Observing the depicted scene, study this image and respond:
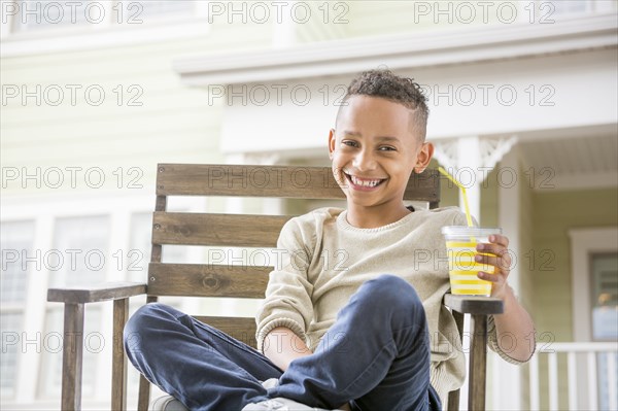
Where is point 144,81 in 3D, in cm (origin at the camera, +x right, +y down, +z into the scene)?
(-126, -95, 578)

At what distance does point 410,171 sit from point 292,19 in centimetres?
368

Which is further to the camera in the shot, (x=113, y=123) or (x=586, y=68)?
(x=113, y=123)

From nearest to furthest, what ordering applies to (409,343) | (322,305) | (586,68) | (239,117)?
(409,343) → (322,305) → (586,68) → (239,117)

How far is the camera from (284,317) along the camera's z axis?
1816mm

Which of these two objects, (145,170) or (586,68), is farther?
(145,170)

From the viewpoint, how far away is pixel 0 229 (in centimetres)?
591

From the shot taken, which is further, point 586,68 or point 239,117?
point 239,117

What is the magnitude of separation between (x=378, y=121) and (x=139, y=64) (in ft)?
13.9

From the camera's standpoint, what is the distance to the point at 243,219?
8.10 ft

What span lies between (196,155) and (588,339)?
341 centimetres

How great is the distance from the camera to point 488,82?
4199mm

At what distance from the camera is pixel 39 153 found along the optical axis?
5883mm

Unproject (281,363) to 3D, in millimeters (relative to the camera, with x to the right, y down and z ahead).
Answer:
(-63, 364, 1742)

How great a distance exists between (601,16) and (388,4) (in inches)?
100

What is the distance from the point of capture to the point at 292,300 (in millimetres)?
1886

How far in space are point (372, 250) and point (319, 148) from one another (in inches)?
105

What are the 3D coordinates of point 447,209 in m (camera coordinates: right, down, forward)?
(0.39, 0.01, 2.10)

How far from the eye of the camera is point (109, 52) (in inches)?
233

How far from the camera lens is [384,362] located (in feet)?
4.62

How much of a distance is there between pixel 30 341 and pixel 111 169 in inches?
54.7

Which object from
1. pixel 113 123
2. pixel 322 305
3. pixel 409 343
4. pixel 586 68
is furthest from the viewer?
pixel 113 123

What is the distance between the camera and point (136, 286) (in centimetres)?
207
